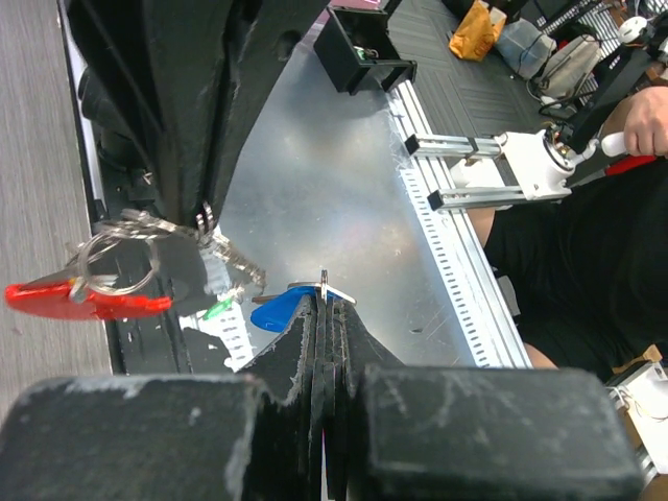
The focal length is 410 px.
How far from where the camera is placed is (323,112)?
672mm

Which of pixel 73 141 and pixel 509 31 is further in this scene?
pixel 509 31

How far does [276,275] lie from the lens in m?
0.513

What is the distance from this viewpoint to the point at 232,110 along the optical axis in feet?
0.411

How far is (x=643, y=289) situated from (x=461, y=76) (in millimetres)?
2282

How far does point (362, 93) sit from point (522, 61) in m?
2.945

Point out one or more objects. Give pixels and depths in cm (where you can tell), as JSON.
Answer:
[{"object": "seated person", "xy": [616, 240], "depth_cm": 87.8}, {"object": "blue-headed key", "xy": [280, 312], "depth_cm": 16.3}, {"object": "green key", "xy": [217, 309]}]

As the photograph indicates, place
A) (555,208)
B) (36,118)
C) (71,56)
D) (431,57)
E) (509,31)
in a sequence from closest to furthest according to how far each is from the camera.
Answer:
(36,118), (71,56), (555,208), (431,57), (509,31)

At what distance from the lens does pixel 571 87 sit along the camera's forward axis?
3.257 metres

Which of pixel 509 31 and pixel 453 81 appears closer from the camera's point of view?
pixel 453 81

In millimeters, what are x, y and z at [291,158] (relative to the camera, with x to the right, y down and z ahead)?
(-63, -139, 601)

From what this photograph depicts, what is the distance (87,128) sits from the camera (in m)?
0.469

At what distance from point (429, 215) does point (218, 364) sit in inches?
16.98

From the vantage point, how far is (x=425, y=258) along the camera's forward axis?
657 mm

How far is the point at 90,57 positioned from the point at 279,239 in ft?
1.316

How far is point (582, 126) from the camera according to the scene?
0.769m

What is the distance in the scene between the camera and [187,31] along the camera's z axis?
0.099 m

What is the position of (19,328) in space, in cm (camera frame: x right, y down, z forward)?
(-28.5, 6.8, 36.6)
